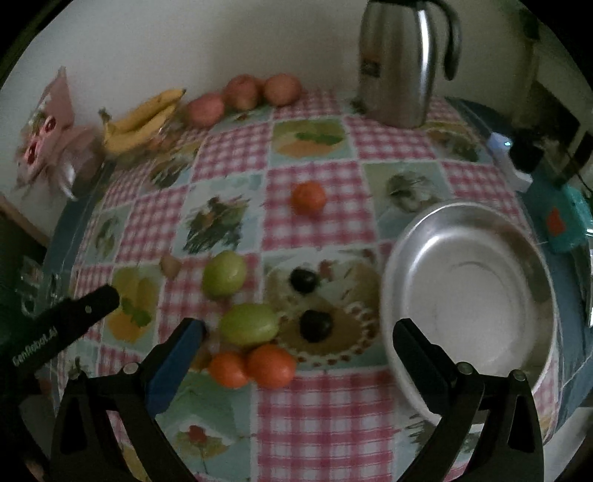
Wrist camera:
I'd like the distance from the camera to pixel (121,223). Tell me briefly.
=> Roughly 12.1 inches.
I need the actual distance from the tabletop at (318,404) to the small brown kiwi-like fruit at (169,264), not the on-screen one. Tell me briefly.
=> Straight line: 8.4 inches.
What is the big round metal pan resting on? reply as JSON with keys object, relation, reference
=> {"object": "round metal pan", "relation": "on", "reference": "checkered tablecloth"}
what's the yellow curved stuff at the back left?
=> a bunch of bananas
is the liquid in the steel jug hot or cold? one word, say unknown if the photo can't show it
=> Unknown
